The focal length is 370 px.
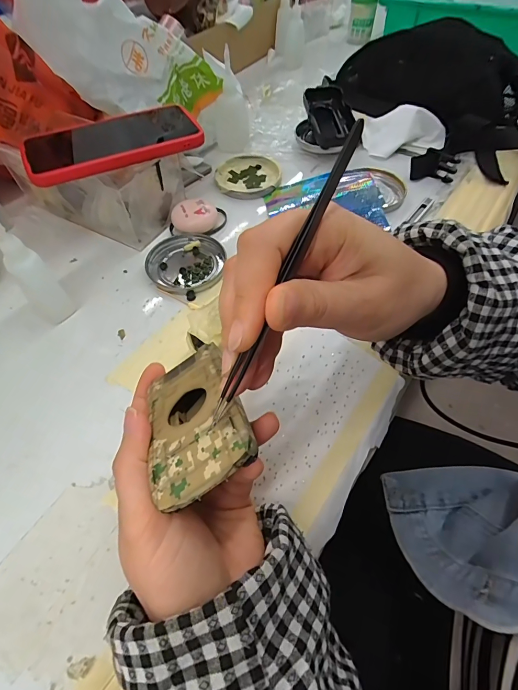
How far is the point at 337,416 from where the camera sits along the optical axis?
27.9 centimetres

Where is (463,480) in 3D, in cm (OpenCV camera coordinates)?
(22.5, 14.9, 40.2)

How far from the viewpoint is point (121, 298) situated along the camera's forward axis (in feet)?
1.151

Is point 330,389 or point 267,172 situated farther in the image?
point 267,172

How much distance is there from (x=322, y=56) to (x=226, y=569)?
835mm

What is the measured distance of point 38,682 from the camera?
0.198m

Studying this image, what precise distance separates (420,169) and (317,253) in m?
0.383

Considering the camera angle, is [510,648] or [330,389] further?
[330,389]

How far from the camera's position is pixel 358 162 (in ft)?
1.587

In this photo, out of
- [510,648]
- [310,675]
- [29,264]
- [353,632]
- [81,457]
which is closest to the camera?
[310,675]

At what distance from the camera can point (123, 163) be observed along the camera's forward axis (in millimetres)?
346

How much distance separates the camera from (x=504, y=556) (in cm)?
24.8

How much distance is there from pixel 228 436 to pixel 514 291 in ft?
0.594

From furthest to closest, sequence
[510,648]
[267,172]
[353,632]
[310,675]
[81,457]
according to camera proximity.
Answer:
[267,172] > [353,632] > [81,457] > [510,648] > [310,675]

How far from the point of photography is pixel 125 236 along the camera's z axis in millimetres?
386

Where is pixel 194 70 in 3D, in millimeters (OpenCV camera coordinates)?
(-75, -319, 425)

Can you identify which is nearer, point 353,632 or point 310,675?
point 310,675

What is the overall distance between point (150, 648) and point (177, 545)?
3.5 cm

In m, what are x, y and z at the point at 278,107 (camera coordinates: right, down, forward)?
(0.030, -0.371, 0.572)

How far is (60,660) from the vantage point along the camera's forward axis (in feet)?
0.663

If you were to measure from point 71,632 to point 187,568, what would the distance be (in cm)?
11.7

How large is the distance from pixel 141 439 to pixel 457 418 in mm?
408

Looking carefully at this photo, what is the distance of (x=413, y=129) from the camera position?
0.486 metres
